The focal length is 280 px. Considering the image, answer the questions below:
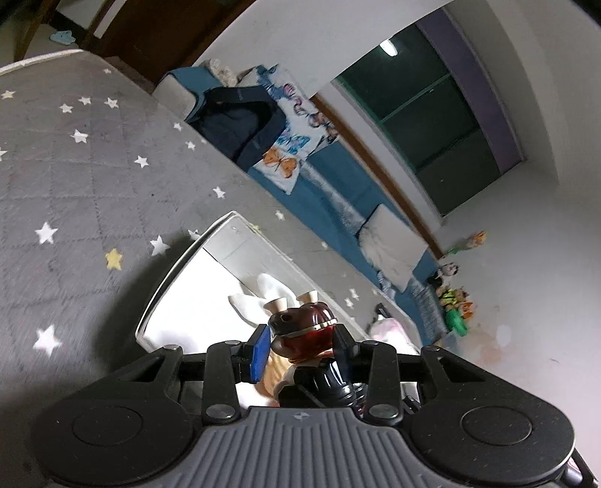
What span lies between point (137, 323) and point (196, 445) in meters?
0.208

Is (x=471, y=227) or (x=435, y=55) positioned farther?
(x=471, y=227)

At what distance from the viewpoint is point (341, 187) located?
1931 mm

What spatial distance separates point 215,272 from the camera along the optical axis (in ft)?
1.051

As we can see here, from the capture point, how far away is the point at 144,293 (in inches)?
9.28

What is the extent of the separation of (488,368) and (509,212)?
1.619 metres

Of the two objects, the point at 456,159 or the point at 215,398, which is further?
the point at 456,159

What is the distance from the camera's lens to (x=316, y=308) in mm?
165

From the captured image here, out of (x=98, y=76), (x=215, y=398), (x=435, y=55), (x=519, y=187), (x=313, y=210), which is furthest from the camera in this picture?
(x=519, y=187)

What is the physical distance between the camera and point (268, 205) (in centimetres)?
53.1

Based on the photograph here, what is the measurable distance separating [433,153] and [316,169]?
1.557m

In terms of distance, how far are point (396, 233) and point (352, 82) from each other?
1434 mm

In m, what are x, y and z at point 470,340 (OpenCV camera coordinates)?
(1.423, 0.645, 2.003)

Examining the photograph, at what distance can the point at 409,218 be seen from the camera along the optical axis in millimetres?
2521

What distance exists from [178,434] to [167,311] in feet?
0.713

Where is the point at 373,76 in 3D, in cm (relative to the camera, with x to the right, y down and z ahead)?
(64.4, -170.6, 205.5)

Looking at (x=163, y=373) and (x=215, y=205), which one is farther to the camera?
(x=215, y=205)

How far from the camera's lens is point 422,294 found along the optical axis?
2.389 meters

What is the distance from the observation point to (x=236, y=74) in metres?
1.443

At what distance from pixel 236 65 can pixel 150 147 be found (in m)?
1.616

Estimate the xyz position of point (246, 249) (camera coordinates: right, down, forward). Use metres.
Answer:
(-0.066, -0.017, 0.320)

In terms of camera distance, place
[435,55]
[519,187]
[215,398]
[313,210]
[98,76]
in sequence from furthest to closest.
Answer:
[519,187] → [435,55] → [313,210] → [98,76] → [215,398]

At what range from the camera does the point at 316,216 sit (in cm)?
164.4
